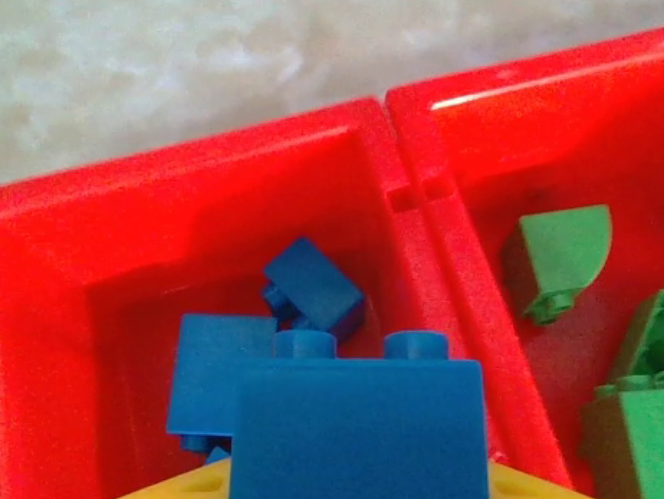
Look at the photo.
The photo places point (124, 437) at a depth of 19.6 cm.
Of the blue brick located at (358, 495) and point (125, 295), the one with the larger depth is point (125, 295).
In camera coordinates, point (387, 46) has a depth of 27.0 cm.
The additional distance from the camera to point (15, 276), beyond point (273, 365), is 8.7 cm.
